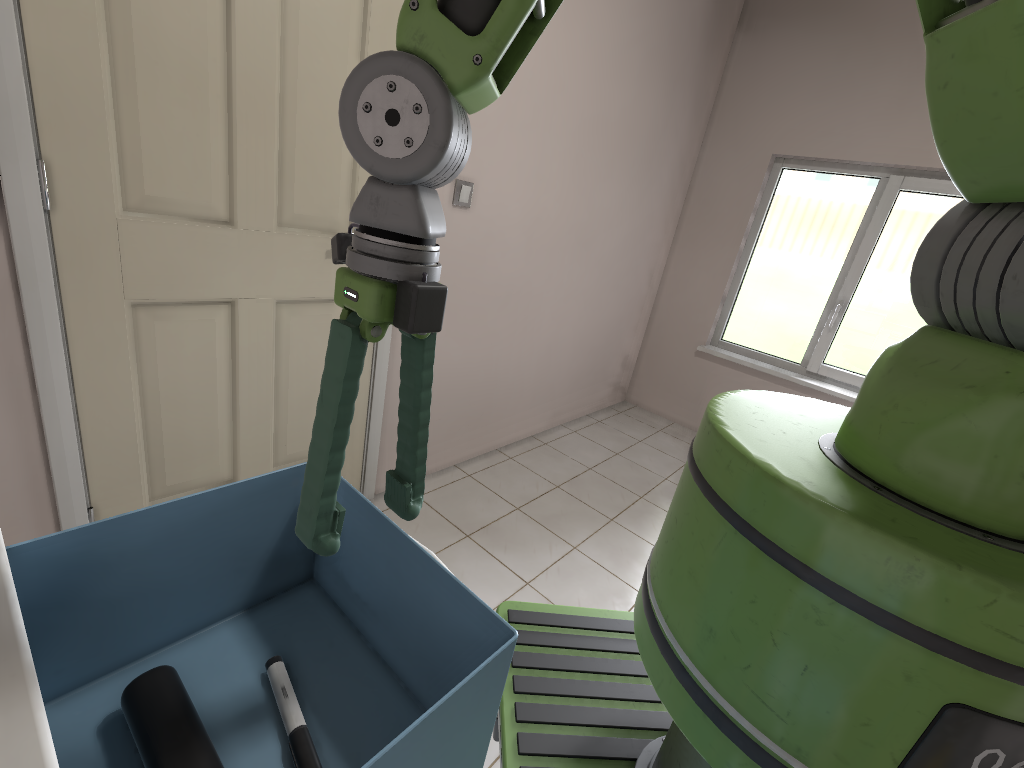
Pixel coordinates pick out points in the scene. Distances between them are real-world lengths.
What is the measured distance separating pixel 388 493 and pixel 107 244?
1.018 metres

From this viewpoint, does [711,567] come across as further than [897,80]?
No

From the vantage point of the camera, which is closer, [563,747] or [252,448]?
[563,747]

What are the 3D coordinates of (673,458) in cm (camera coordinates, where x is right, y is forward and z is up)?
(95.3, 278.2, -44.0)

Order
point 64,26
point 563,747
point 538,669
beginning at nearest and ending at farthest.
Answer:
point 563,747, point 538,669, point 64,26

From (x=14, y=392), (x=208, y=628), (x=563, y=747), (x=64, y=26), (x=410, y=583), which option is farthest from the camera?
(x=14, y=392)

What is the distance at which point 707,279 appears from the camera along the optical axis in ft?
9.999

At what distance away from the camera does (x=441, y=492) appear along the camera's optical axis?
202.2cm

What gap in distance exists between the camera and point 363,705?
1.628 ft

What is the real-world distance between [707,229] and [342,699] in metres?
3.168

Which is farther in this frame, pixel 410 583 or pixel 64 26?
pixel 64 26

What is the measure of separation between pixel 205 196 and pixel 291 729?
1150mm

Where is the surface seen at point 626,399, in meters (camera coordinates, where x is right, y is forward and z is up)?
(0.862, 3.549, -0.117)

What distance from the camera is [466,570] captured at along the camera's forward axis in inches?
64.07

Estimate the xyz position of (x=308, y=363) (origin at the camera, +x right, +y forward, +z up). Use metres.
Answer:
(-0.641, 1.485, 0.065)

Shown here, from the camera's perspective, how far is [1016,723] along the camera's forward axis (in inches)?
11.23

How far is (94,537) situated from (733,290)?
3.259 meters

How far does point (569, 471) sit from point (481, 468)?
1.515 feet

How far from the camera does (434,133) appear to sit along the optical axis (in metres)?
0.293

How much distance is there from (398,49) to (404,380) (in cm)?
24.0

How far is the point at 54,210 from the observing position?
0.939 m

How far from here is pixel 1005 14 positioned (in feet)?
0.857

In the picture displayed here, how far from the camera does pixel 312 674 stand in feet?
1.694
